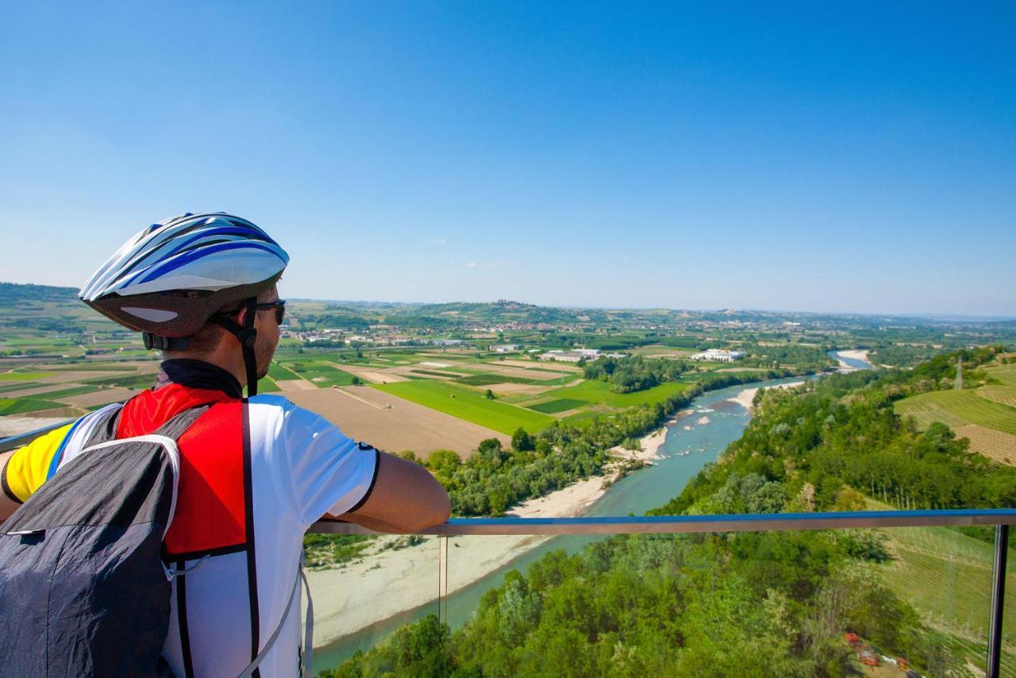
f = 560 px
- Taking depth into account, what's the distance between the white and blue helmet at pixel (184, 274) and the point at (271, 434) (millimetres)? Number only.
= 251
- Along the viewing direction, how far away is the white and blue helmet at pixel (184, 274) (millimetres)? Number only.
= 742
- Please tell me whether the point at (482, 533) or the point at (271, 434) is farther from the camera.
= point at (482, 533)
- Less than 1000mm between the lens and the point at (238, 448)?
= Yes
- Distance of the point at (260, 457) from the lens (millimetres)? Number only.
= 683
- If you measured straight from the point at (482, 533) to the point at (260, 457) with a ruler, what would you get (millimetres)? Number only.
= 342
